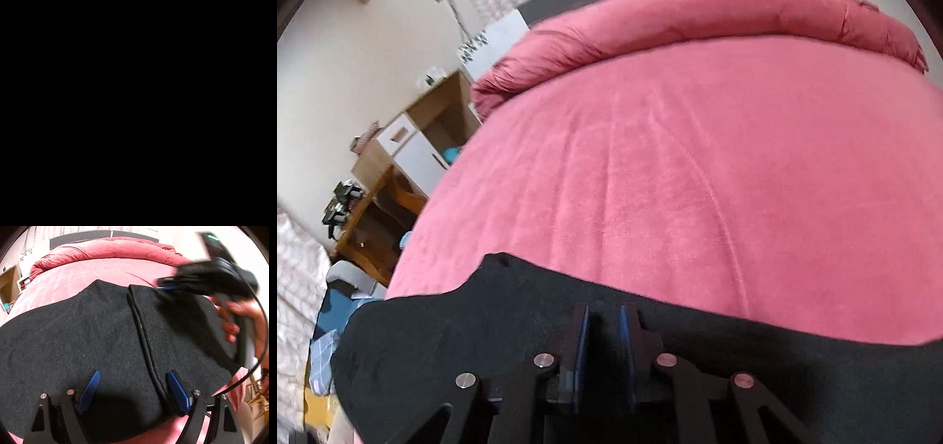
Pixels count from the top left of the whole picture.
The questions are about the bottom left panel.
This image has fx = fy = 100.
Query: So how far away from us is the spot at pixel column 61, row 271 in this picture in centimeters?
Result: About 33.0cm
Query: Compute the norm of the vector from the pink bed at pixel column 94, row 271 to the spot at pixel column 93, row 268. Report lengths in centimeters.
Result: About 5.3cm
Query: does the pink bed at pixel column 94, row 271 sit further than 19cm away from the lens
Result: Yes
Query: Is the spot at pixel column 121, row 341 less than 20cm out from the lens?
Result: Yes
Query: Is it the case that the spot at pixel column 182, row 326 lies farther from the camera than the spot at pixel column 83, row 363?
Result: Yes
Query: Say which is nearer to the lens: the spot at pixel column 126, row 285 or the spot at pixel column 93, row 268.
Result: The spot at pixel column 126, row 285
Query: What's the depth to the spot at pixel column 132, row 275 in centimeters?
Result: About 31.8cm
